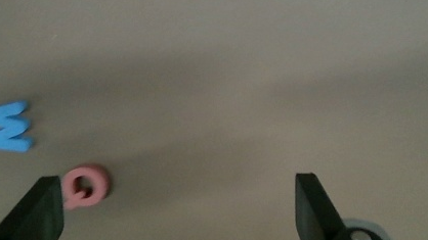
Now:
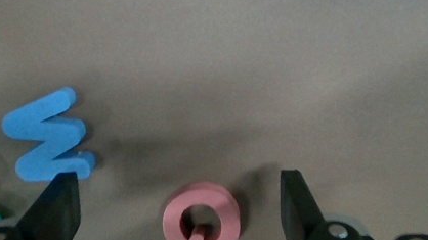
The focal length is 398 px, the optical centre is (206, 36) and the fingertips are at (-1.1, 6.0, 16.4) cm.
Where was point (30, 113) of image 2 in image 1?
out of view
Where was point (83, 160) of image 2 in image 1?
[25, 141]
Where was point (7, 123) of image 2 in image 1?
out of view
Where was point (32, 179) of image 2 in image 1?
out of view
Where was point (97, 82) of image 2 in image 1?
[41, 98]
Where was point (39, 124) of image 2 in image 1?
[2, 118]
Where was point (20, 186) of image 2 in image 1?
out of view
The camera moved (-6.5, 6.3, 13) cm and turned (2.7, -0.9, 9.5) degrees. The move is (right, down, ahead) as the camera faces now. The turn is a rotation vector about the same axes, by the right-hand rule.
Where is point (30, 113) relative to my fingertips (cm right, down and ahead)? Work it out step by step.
Match in image 1: out of view, so can't triangulate
Depth by eye ≈ 16.3 cm
Right of the camera = (x − centre x) × depth ÷ focal length = (30 − 206) × 16.3 ÷ 398 = -7.2 cm
Down from the camera = (y − centre y) × depth ÷ focal length = (113 − 36) × 16.3 ÷ 398 = 3.2 cm
From the fingertips = (right, down, depth) − fingertips = (-7.2, 3.2, 16.3) − (-1.1, 6.0, 16.4) = (-6.1, -2.8, -0.1) cm
If I closed now, would that point be between the fingertips? no
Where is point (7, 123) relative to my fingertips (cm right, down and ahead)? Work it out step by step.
Match in image 1: out of view, so can't triangulate
Depth by eye ≈ 16.4 cm
Right of the camera = (x − centre x) × depth ÷ focal length = (7 − 206) × 16.4 ÷ 398 = -8.2 cm
Down from the camera = (y − centre y) × depth ÷ focal length = (123 − 36) × 16.4 ÷ 398 = 3.6 cm
From the fingertips = (right, down, depth) − fingertips = (-8.2, 3.6, 16.4) − (-1.1, 6.0, 16.4) = (-7.1, -2.4, 0.0) cm
If I closed now, would that point be between the fingertips? no
